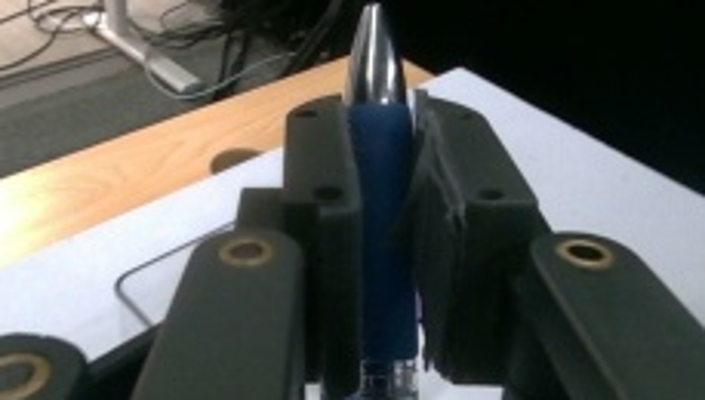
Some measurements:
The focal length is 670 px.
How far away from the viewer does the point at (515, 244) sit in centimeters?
8.5
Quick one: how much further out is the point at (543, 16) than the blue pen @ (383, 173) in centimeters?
115.2
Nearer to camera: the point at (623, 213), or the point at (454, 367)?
point at (454, 367)
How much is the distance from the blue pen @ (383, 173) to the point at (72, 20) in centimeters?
209.2
